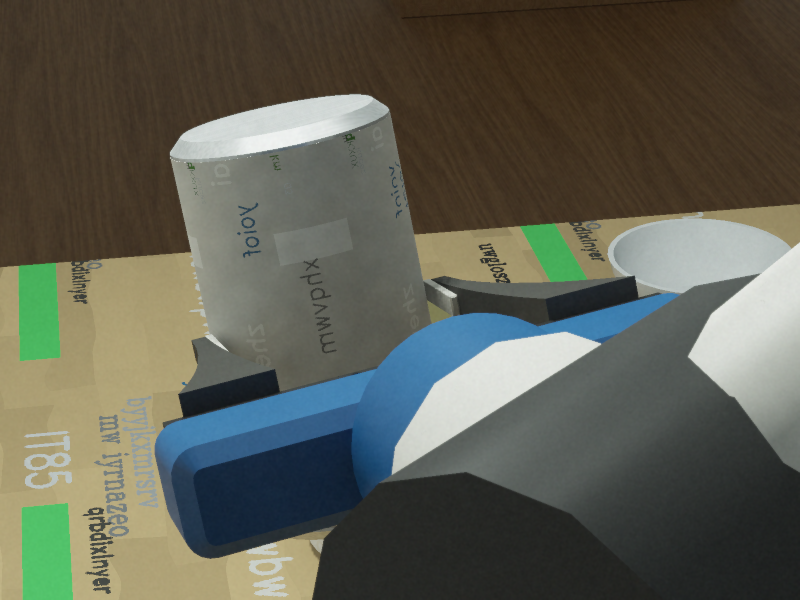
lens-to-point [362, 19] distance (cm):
359.7
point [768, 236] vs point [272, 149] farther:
point [768, 236]
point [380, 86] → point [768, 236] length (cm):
217.6
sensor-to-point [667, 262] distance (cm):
116.7
